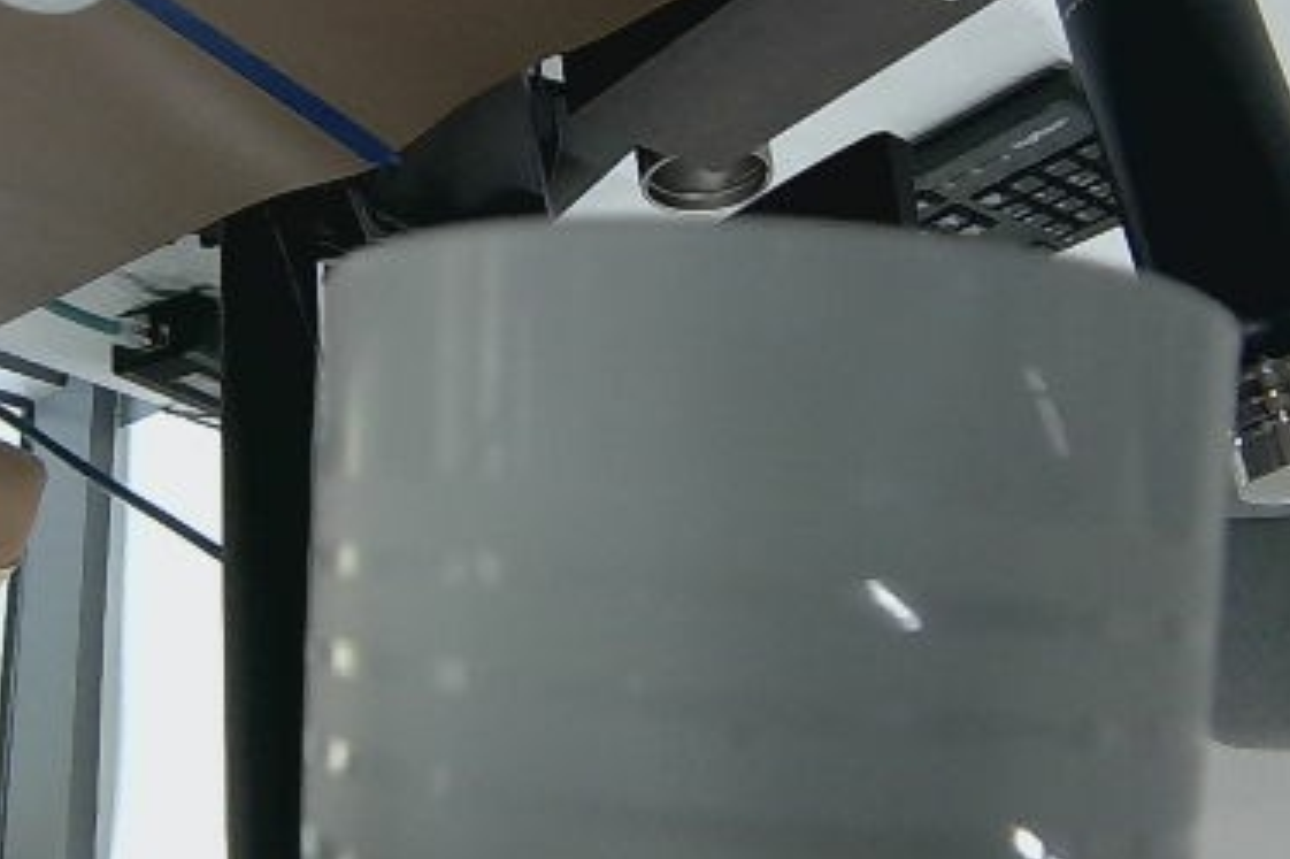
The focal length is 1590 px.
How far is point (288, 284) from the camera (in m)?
0.64
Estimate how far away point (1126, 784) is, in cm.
11.9
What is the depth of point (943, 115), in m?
0.74
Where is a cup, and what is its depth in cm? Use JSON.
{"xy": [770, 560], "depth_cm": 10.9}
